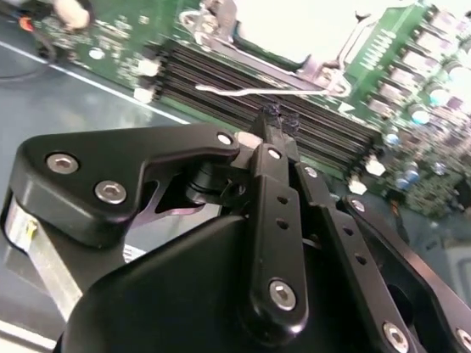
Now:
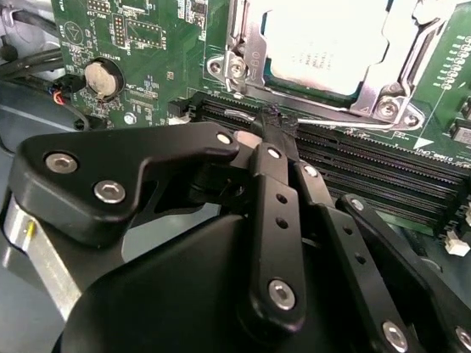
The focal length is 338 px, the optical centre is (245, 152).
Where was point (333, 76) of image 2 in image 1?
[288, 46]
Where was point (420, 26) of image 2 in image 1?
[358, 18]
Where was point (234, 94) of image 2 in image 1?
[202, 47]
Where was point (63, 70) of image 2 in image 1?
out of view
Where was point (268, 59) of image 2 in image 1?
[237, 22]
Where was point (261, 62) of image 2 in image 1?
[231, 23]
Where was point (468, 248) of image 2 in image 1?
[365, 189]
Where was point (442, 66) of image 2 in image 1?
[368, 51]
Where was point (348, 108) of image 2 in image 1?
[295, 72]
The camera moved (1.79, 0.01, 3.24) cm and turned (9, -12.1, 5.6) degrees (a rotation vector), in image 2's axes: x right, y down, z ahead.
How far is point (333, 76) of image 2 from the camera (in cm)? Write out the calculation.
In image 1: (288, 46)
Lens distortion: small
With the camera's turn undone = (288, 46) rotated by (-9, 12.1, -5.6) degrees = (352, 91)
Parallax in x = 352 − 333 = 19 px
Pixels from centre = 352 − 245 = 107 px
Depth = (focal length × move right − pixels from centre × move ahead) / parallax = (338 × 1.79 − 107 × 3.24) / 19 = (605.02 − 346.68) / 19 = 258.34 / 19 = 13.6 cm
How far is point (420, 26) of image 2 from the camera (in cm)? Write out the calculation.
In image 1: (358, 18)
Lens distortion: small
With the camera's turn undone = (358, 18) rotated by (-9, 12.1, -5.6) degrees = (424, 53)
Parallax in y = 53 − 26 = 27 px
Pixels from centre = 53 − 152 = -99 px
Depth = (focal length × move down − pixels from centre × move ahead) / parallax = (338 × 0.01 − (-99) × 3.24) / 27 = (3.38 − (-320.76)) / 27 = 324.14 / 27 = 12.0 cm
